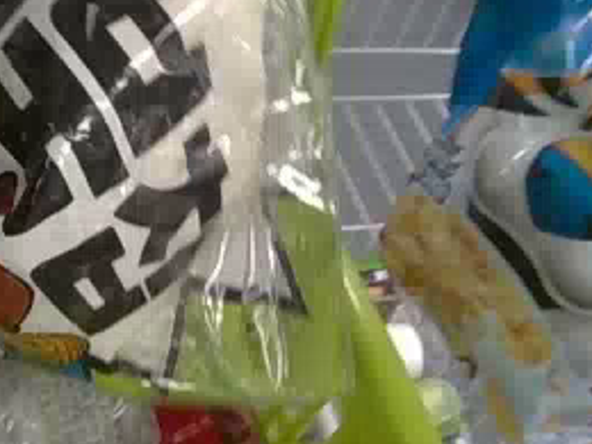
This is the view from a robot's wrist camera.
Q1. Where along the depth axis is the spot at pixel column 524, row 60, counting from the camera?
A1. 466 millimeters.

Q2. How far does the spot at pixel column 513, row 151 lie from the point of view of this shot?
A2. 463 millimeters.

Q3. So how far away from us is the spot at pixel column 502, row 401 in this picture?
A3. 481 millimeters.

Q4. What is the Euclidean distance between the spot at pixel column 502, row 401 and the spot at pixel column 420, row 274?
A4. 82 millimeters.

Q5. How far back from the lens is the spot at pixel column 463, row 126?
A5. 495 millimeters.

Q6. does the camera sit more than 400 millimeters from the spot at pixel column 490, row 340
A6. Yes.

Q7. What's the depth of the spot at pixel column 420, row 274 in this frame?
A7. 518 millimeters.

Q8. From the spot at pixel column 513, row 151, how far is the spot at pixel column 463, row 126?
A8. 40 millimeters.

